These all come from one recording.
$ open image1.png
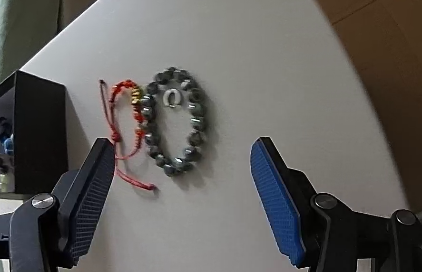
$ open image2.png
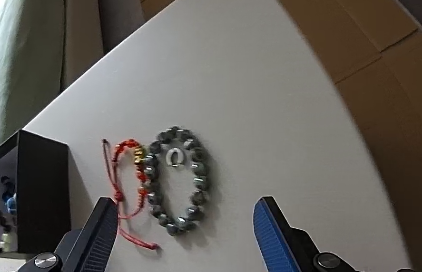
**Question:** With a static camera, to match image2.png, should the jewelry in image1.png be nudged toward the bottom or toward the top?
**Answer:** Toward the bottom

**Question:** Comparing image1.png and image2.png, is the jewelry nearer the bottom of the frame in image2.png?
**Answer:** Yes

